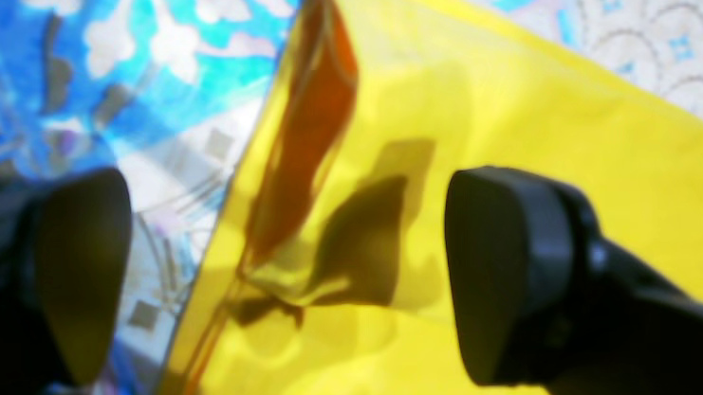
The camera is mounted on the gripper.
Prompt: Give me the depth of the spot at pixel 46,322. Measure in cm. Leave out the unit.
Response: 7.0

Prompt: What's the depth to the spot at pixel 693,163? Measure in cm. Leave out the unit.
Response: 21.0

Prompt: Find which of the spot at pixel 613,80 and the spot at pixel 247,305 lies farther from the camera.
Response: spot at pixel 613,80

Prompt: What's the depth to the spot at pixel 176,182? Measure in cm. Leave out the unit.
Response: 14.2

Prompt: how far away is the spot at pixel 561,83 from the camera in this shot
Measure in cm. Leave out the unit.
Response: 17.8

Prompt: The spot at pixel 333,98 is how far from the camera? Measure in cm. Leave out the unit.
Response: 13.6

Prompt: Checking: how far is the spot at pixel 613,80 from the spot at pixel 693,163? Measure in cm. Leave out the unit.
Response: 4.9

